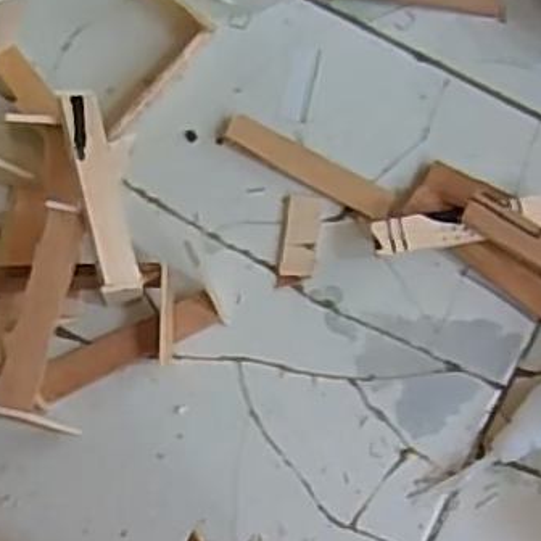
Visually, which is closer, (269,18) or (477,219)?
(477,219)

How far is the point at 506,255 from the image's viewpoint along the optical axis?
482 millimetres

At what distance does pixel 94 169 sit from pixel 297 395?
0.503ft

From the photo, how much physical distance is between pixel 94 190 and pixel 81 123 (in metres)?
0.036

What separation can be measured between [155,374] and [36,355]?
67 millimetres

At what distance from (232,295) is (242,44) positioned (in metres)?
0.144

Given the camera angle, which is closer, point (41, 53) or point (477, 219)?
point (477, 219)

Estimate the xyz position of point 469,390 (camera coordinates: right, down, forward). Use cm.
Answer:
(10.4, 6.3, 48.4)

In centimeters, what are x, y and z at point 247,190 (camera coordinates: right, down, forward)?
(-1.2, -4.3, 50.9)

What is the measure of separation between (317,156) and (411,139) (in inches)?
2.09

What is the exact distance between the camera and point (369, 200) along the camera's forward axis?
19.75 inches

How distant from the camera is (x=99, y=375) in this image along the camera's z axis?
1.595 feet

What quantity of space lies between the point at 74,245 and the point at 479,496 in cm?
23.7

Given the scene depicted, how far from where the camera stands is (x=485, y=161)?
506 millimetres

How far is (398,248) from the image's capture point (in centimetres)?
47.6

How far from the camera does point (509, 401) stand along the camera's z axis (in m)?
0.480

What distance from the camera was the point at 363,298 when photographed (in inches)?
19.48

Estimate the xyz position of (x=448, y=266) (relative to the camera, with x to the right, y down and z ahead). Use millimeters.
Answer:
(95, -2, 496)

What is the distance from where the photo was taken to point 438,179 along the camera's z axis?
49.9 cm

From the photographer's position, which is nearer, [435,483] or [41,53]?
[435,483]

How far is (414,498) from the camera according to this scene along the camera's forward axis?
470 millimetres
